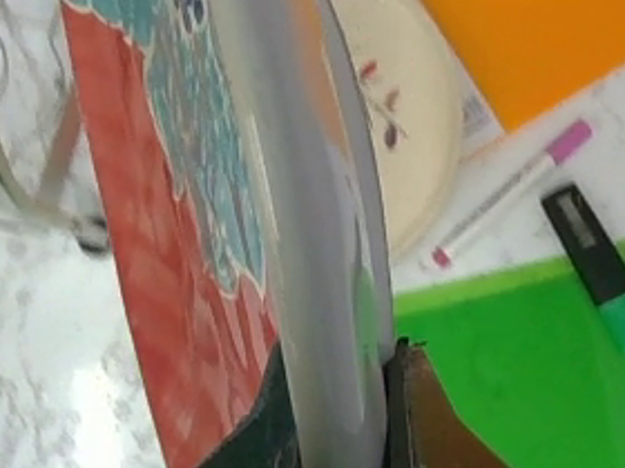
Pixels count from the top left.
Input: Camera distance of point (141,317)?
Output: ~26.2 centimeters.
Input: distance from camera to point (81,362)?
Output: ~54.2 centimeters.
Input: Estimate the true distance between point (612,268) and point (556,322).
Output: ~4.5 centimeters.
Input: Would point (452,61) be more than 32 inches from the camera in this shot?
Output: No.
